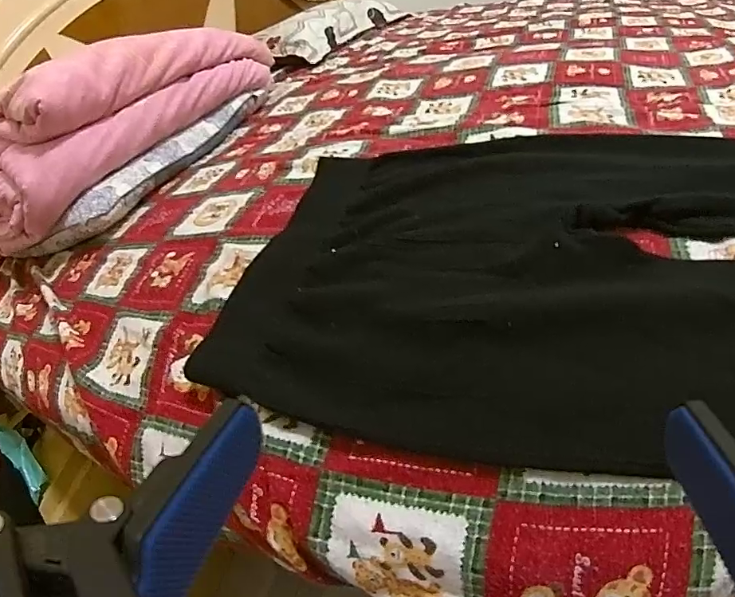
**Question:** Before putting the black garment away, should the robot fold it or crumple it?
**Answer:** Fold

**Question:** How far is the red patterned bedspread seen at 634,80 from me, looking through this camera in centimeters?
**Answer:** About 52.6 centimeters.

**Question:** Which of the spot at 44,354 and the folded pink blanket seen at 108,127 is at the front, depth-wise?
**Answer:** The spot at 44,354.

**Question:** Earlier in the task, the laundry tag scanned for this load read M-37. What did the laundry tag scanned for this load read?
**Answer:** M-37

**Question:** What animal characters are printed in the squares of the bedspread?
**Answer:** Teddy bears and dogs

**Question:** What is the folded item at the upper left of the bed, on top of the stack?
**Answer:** A pink blanket

